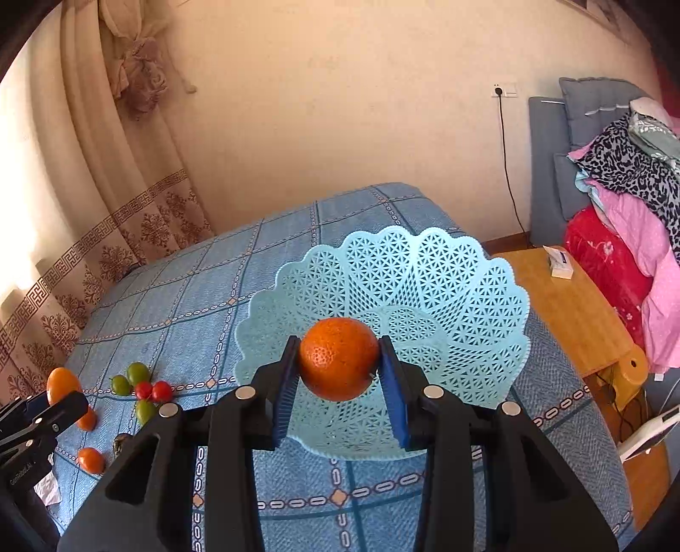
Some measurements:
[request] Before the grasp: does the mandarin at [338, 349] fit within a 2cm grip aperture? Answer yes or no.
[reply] no
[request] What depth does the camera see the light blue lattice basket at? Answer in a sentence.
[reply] The range from the camera to the light blue lattice basket is 21.2cm.
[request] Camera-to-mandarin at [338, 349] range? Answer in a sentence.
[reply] The camera sees the mandarin at [338, 349] at a depth of 10.0cm.
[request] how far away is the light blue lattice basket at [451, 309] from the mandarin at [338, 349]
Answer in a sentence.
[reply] The real-world distance between the mandarin at [338, 349] and the light blue lattice basket at [451, 309] is approximately 15.1cm.
